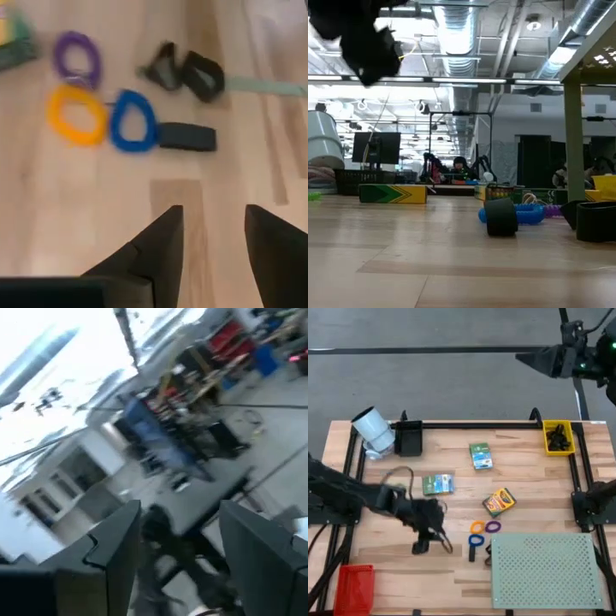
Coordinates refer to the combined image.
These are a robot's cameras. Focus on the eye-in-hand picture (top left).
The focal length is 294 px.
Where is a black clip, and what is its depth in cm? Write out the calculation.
Position in the image: (186, 137)
Endpoints: (157, 134), (216, 139)
Size in the image = √((216 - 157)² + (139 - 134)²) = 59 px
Real size ≈ 5.4 cm
Distance from the camera = focal length × real size / size in the image = 294 × 5.4 / 59 = 26.9 cm
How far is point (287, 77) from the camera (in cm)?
34.0
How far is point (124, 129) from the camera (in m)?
0.260
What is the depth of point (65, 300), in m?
0.035
